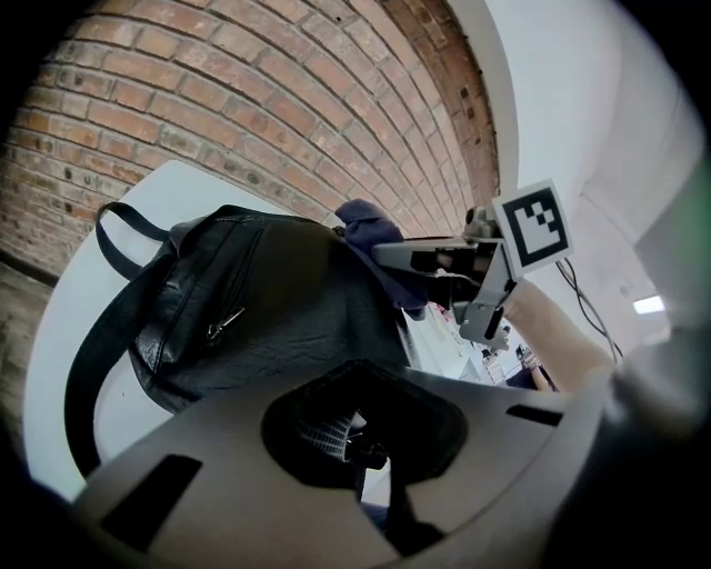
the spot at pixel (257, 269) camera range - 162 millimeters
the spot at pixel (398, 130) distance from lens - 358 millimeters
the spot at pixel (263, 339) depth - 104 millimeters
